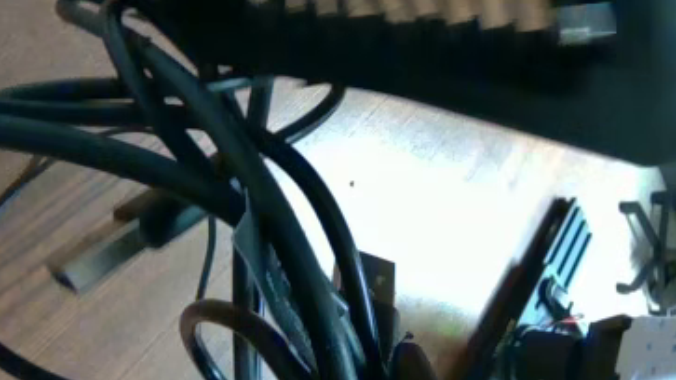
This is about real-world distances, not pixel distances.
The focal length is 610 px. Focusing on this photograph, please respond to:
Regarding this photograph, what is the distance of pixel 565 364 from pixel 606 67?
1.594ft

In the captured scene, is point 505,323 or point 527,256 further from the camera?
point 527,256

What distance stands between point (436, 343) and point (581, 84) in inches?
18.77

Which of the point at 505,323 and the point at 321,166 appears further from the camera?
the point at 505,323

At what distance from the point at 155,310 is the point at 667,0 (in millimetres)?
352

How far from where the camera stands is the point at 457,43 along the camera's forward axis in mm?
88

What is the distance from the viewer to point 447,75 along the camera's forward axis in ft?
0.295

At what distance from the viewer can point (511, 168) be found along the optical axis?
611 mm

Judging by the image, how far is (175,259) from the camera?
382mm

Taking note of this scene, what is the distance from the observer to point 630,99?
0.078 meters

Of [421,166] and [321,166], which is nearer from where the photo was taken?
[321,166]

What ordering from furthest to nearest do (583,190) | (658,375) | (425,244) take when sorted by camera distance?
(583,190)
(425,244)
(658,375)

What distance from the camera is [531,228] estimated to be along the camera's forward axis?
2.072 feet

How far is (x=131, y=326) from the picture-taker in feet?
1.193

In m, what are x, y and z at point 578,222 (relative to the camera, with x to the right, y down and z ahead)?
(0.266, 0.036, 0.655)

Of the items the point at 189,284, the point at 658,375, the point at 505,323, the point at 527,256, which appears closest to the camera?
the point at 189,284

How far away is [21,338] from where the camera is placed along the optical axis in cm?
32.7

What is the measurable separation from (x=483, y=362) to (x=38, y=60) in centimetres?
42.8

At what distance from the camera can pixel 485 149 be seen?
1.919ft

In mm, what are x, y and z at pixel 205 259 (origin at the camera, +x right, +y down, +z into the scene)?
(-84, 44, 395)

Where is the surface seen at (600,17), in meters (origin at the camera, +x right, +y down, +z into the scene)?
(0.034, -0.022, 0.074)

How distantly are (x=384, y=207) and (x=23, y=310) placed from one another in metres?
0.267

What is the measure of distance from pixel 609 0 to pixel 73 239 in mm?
330
